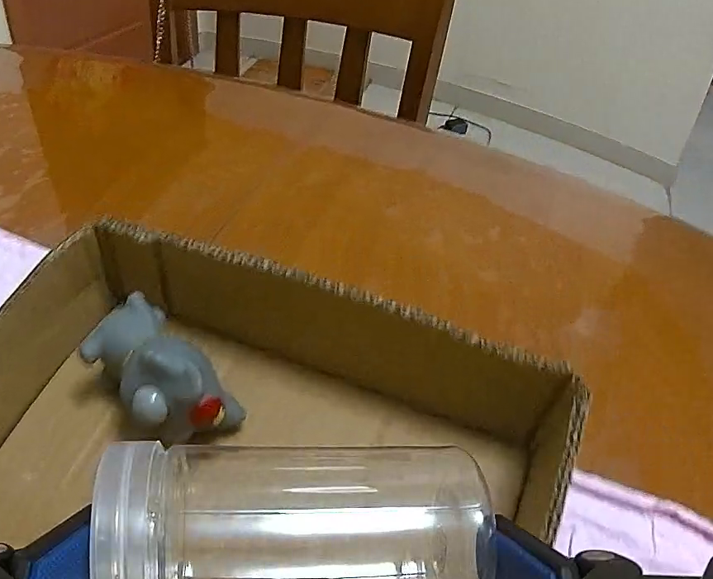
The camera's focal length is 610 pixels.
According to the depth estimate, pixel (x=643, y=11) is 1.570 m from the camera.
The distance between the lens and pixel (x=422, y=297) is 0.370 m.
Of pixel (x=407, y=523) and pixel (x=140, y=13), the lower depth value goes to pixel (x=407, y=523).
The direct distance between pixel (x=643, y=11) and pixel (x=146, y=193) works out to 1.725 m.
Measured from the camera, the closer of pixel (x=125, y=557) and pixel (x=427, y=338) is pixel (x=125, y=557).
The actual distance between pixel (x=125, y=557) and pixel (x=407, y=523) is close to 0.053 m.
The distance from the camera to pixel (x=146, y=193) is 0.416 m.
